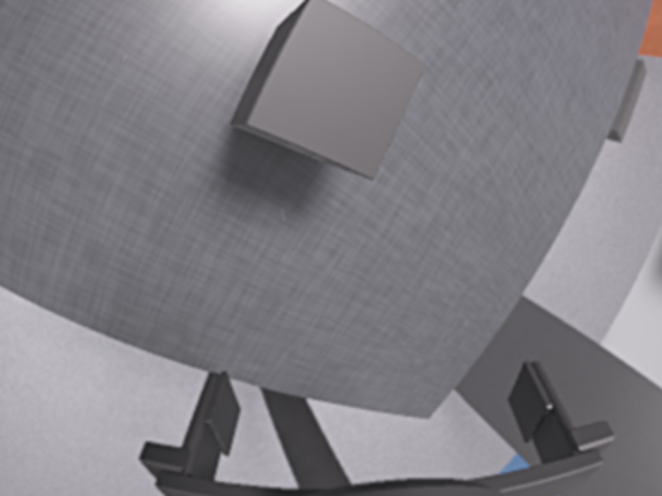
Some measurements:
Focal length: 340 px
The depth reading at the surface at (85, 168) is 153 millimeters.
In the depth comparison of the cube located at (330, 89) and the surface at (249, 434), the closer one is the cube located at (330, 89).
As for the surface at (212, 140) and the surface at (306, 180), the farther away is the surface at (306, 180).
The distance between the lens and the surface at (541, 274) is 1873 millimeters.
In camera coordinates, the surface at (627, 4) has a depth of 268 millimeters.
